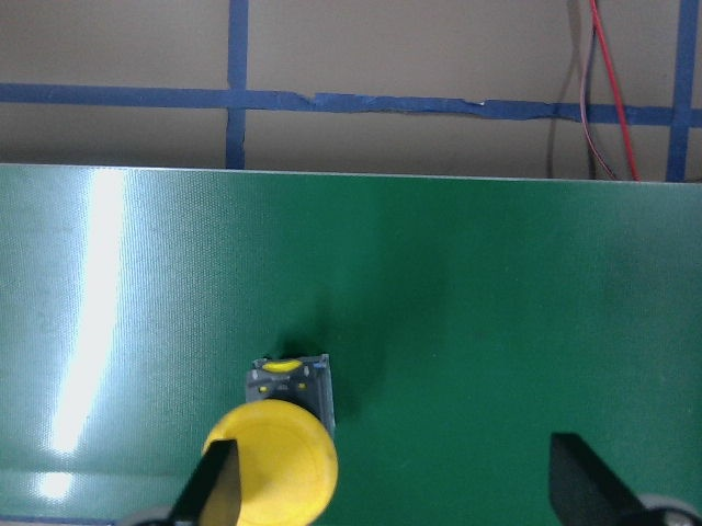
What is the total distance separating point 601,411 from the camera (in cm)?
21.6

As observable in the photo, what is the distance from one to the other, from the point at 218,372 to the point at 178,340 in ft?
0.071

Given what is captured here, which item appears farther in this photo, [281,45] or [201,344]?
[281,45]

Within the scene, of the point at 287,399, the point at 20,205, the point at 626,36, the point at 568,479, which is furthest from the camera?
the point at 626,36

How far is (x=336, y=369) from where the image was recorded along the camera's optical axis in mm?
215

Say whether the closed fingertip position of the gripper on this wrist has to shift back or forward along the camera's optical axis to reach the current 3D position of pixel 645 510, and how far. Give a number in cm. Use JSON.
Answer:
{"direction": "back", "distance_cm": 5.0}

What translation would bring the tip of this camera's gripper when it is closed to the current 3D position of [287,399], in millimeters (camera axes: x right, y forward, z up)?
(-36, 28, 7)

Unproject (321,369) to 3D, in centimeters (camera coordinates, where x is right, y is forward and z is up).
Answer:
(-1.2, 19.6, -4.1)

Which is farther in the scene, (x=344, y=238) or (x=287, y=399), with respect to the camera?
(x=344, y=238)

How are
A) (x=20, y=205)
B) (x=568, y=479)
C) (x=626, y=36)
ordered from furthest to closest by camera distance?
(x=626, y=36)
(x=20, y=205)
(x=568, y=479)

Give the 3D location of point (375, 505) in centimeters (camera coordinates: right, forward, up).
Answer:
(1.0, 21.7, -10.3)

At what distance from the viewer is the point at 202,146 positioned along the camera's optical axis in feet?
0.896

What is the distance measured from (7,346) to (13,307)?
1.7 centimetres

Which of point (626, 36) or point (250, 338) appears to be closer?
point (250, 338)

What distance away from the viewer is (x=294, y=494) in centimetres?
16.6

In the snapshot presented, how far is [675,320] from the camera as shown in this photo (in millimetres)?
213

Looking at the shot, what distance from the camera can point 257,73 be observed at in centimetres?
27.0

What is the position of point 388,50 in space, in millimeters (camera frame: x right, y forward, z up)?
(19, 268, 112)

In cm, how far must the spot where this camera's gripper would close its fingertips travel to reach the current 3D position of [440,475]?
6.9

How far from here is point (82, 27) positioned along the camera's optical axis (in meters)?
0.268

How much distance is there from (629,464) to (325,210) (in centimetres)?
16.8

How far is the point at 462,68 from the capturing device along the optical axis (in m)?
0.269

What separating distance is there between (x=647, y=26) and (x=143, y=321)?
290mm

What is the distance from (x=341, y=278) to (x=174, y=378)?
0.270 ft

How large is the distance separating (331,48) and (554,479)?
0.225 meters

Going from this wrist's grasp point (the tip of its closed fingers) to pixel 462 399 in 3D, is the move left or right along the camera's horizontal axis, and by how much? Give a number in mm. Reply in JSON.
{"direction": "right", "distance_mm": 34}

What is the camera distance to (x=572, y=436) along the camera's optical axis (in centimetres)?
14.0
